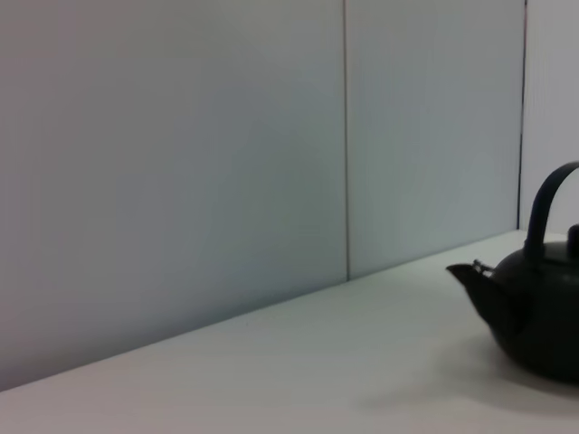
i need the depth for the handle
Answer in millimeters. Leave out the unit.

396

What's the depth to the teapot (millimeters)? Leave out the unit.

385

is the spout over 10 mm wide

Yes

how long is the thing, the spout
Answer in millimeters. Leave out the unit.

65

